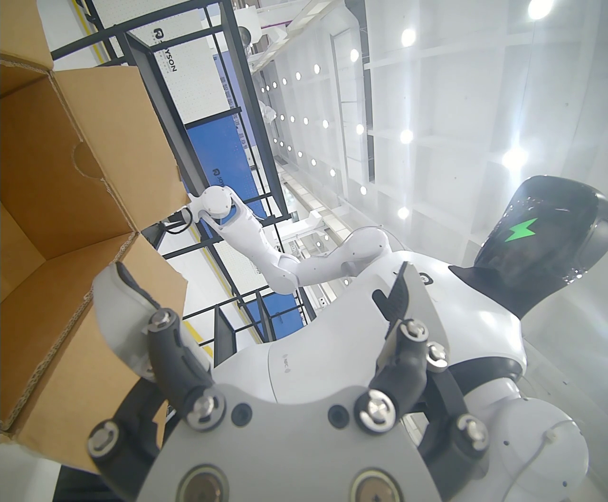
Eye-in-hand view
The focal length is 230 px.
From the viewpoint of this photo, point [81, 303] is 21.3 cm away.
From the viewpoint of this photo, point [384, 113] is 434.8 cm away.
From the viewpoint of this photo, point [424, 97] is 353.0 cm away.
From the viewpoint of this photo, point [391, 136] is 440.0 cm away.
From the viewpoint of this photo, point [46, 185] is 29.2 cm away.
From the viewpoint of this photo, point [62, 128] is 27.0 cm away.
